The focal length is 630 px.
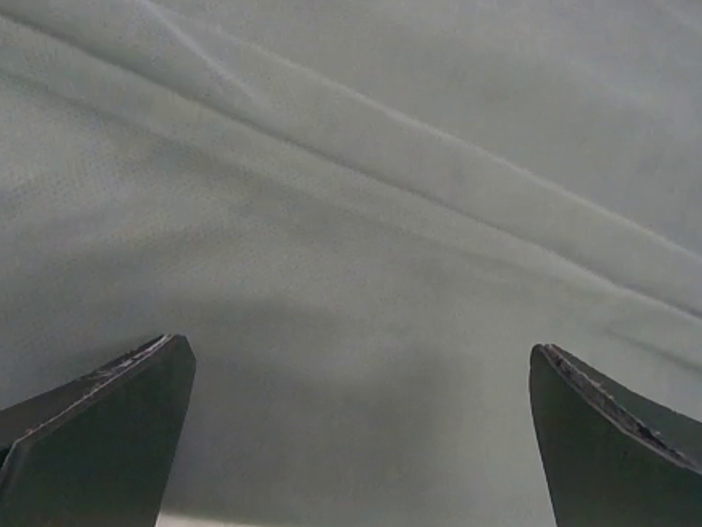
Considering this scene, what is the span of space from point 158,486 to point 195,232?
62mm

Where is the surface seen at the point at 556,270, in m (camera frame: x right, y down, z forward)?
(0.069, 0.003, 0.210)

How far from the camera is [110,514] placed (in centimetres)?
10.9

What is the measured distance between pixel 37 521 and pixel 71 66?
106mm

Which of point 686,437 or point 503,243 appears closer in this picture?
point 686,437

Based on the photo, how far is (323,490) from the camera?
177 mm

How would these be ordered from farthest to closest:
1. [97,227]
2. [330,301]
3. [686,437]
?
[330,301]
[97,227]
[686,437]

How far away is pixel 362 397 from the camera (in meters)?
0.182

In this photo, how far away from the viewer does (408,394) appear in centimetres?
18.8

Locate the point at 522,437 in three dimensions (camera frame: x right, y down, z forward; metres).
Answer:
(0.057, 0.058, 0.205)

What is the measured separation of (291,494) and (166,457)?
4.9cm

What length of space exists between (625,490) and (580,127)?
0.153 metres

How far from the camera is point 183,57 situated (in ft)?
0.527

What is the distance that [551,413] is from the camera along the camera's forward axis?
127mm

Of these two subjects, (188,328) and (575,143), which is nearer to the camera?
(188,328)

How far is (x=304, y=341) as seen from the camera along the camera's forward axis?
17.5cm

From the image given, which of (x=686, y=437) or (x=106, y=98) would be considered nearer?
(x=686, y=437)

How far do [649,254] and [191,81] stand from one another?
0.169m

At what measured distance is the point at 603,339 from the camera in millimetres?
219

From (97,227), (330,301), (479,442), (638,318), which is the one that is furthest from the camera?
(638,318)

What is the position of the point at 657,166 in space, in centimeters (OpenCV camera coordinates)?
(11.3, -3.6, 22.9)

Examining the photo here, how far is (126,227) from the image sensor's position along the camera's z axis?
0.512 ft

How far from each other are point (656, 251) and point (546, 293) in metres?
0.053
